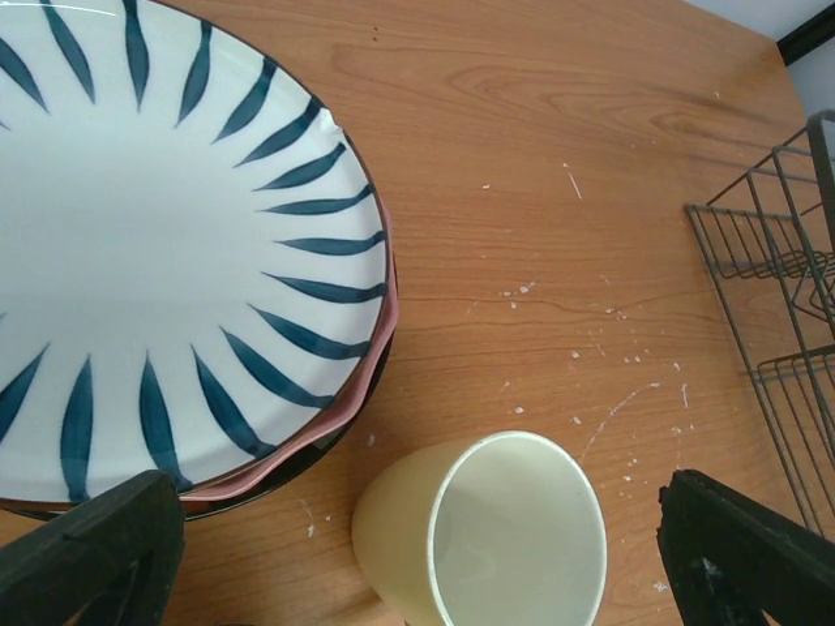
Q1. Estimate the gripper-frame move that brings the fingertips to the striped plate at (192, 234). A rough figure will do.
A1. Head 9 centimeters to the left, 2 centimeters up and 12 centimeters forward.

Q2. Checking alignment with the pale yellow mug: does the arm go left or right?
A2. That's right.

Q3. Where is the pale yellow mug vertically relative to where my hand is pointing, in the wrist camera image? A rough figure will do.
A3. Target offset 14 centimeters down.

